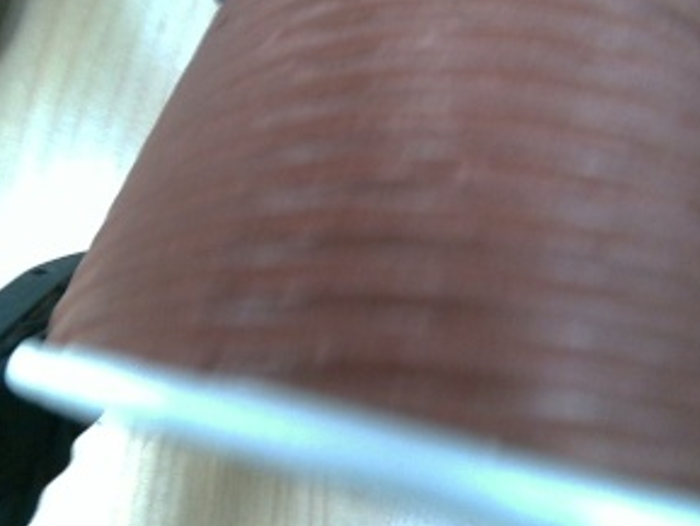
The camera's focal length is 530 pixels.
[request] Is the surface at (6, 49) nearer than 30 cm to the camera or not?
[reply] yes
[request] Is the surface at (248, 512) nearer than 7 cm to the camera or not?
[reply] no
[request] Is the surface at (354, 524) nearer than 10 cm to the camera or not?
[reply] no
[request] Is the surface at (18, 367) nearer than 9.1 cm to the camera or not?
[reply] yes
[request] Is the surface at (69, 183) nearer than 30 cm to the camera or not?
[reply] yes
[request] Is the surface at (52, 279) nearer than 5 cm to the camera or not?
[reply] no
